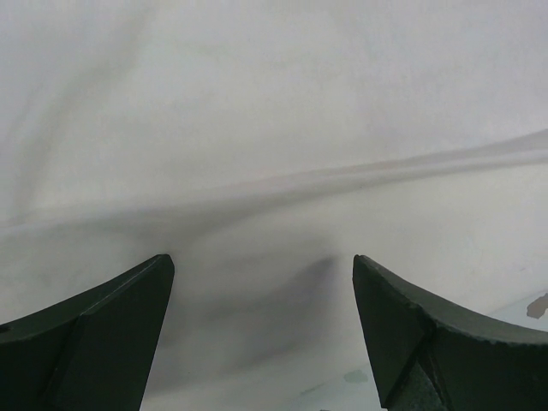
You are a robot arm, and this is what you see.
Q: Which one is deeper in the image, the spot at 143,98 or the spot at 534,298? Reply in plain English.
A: Comparing the spot at 143,98 and the spot at 534,298, the more distant object is the spot at 534,298.
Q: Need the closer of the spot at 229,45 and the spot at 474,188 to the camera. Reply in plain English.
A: Between the spot at 229,45 and the spot at 474,188, the one closer to the camera is the spot at 229,45.
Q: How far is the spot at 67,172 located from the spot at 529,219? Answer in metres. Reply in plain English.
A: The actual distance between the spot at 67,172 and the spot at 529,219 is close to 0.24 m.
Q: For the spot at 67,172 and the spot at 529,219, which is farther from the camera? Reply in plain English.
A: Checking the spot at 67,172 against the spot at 529,219, the farther from the camera turns out to be the spot at 529,219.
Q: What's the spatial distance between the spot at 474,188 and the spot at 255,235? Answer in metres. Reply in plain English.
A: The direct distance between the spot at 474,188 and the spot at 255,235 works out to 0.13 m.
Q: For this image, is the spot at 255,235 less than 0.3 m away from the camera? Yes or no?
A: Yes
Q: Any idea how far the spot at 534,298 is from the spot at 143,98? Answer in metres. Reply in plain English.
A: Measured point to point, the spot at 534,298 and the spot at 143,98 are 0.24 m apart.
